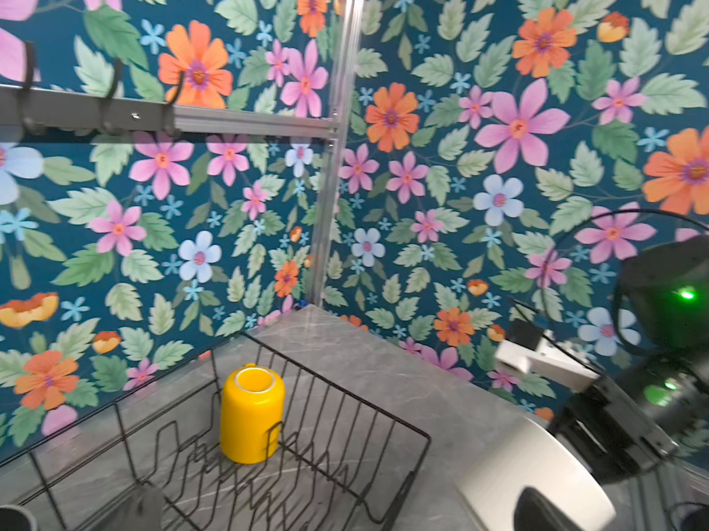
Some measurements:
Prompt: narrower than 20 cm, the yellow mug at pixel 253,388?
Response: Yes

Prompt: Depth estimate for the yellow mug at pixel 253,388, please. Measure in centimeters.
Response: 46.7 cm

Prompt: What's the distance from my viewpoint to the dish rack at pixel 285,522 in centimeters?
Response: 44.7 cm

